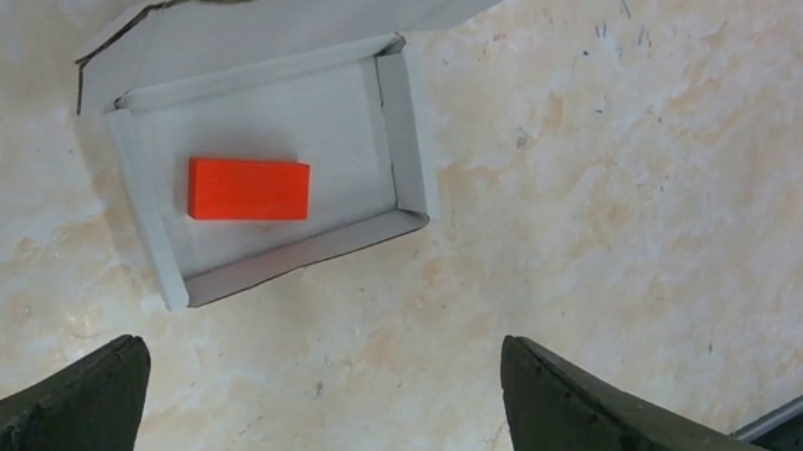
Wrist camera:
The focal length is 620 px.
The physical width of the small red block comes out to 1.0 inches.
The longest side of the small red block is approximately 2.0 inches.
